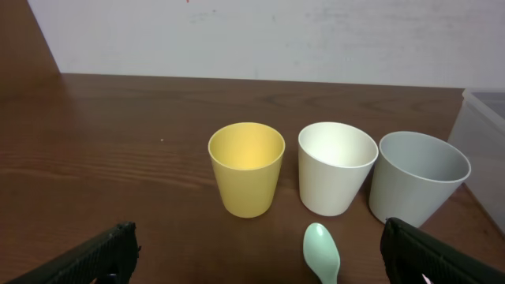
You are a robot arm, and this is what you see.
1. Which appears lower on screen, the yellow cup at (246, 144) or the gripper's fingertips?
The gripper's fingertips are lower in the image.
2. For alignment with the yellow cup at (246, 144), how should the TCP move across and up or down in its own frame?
It's 8 mm to the left and 59 mm down in the gripper's frame.
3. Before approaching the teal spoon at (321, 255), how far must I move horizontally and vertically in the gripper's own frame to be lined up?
The in-plane displacement from the gripper axis to the teal spoon at (321, 255) amounts to 63 mm to the right and 126 mm down.
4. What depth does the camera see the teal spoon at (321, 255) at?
Close to 236 mm.
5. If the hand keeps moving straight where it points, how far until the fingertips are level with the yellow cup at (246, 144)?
Around 192 mm to go.
